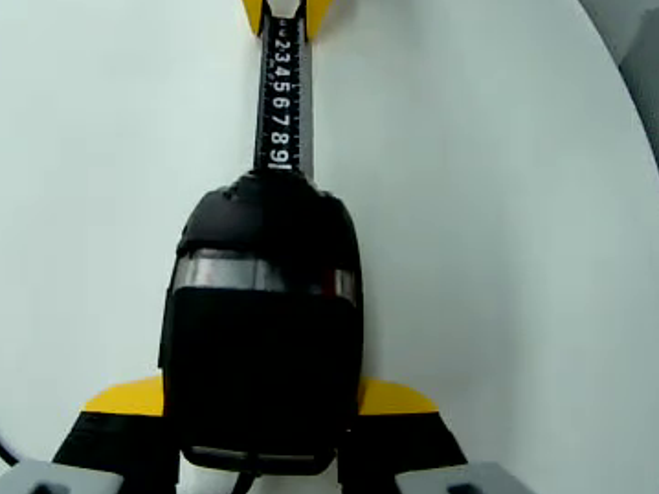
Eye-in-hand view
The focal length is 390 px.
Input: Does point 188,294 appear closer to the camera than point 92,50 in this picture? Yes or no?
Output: yes
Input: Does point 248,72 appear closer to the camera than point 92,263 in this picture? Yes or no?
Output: no
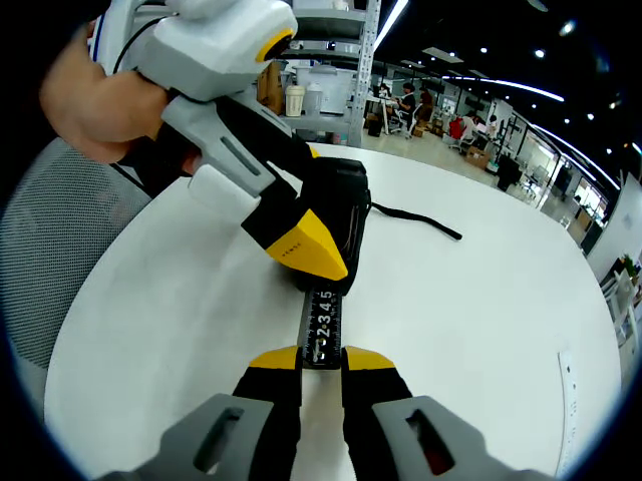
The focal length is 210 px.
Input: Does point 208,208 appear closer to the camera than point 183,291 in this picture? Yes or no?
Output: no
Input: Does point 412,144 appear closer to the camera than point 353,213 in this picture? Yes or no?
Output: no
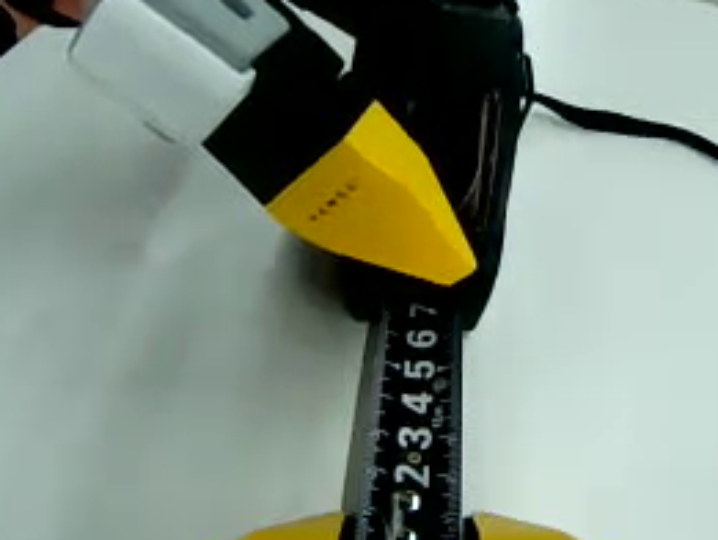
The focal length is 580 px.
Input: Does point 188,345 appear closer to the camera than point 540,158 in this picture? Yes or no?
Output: yes
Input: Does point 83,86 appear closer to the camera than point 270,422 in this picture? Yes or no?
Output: no
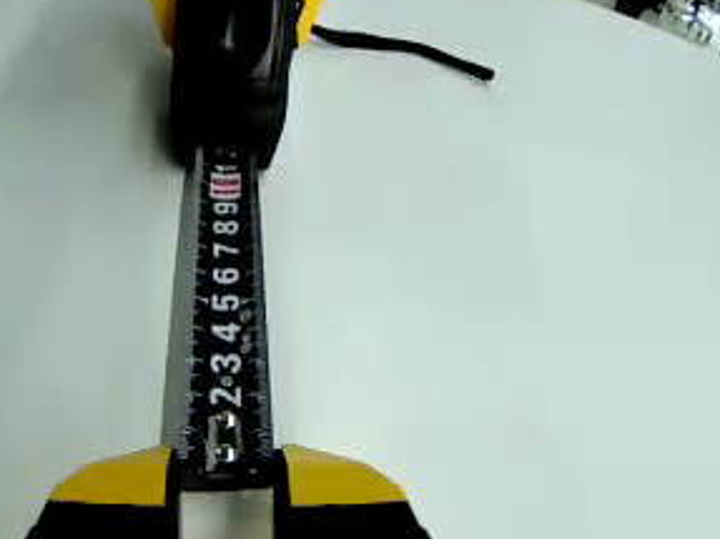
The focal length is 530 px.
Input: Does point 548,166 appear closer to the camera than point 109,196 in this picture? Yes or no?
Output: no
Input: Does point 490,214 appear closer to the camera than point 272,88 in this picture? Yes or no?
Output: no
